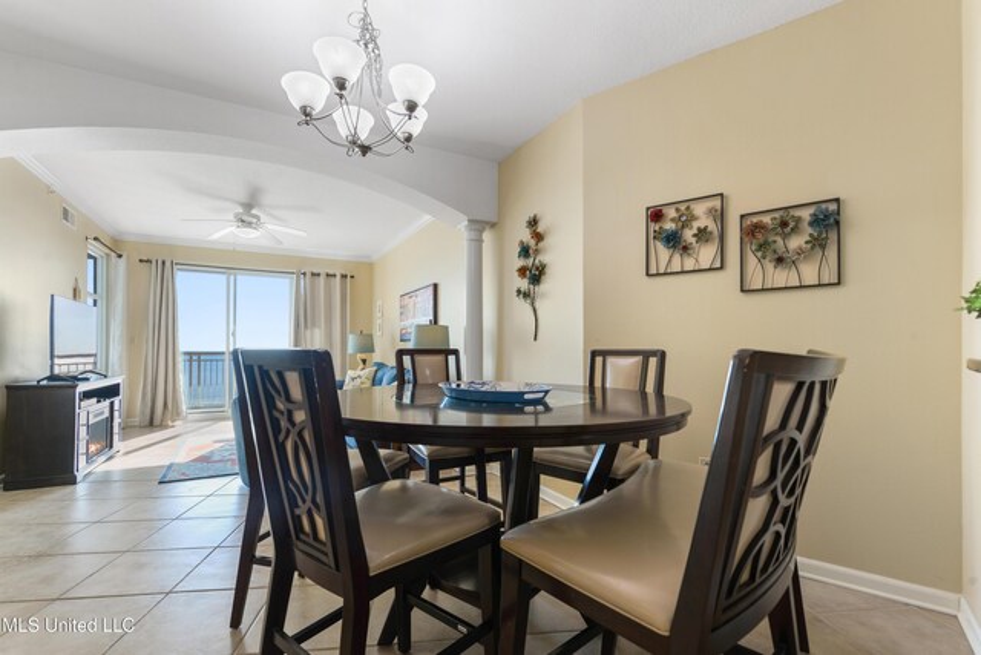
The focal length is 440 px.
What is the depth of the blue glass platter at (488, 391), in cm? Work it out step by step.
Opposite edges: (441, 389), (550, 392)
Physical size ~ 35.4 cm
Apparent size = sqrt((550 - 441)**2 + (392 - 389)**2) = 109 px
Depth = focal length * physical size / apparent size = 440 * 35.4 / 109 = 142.9 cm
